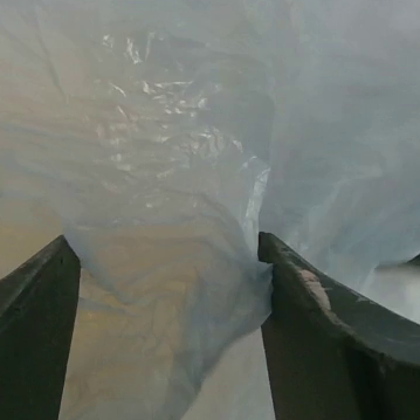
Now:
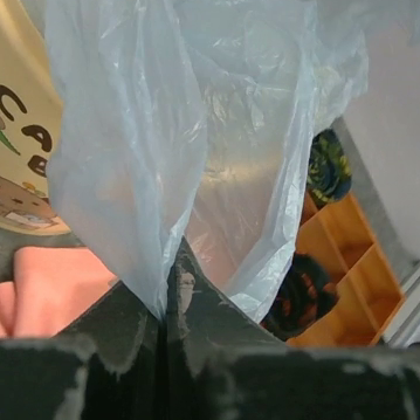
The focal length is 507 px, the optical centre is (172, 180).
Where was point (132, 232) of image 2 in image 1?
moved
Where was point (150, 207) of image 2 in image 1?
moved
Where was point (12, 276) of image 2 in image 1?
out of view
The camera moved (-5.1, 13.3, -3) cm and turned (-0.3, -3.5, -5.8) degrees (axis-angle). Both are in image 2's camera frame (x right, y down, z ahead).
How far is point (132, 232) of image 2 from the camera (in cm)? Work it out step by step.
Match in image 1: it moved, so can't triangulate
Depth ~ 11.5 cm
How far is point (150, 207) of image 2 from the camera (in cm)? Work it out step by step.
Match in image 1: it moved, so can't triangulate
Depth ~ 11.7 cm
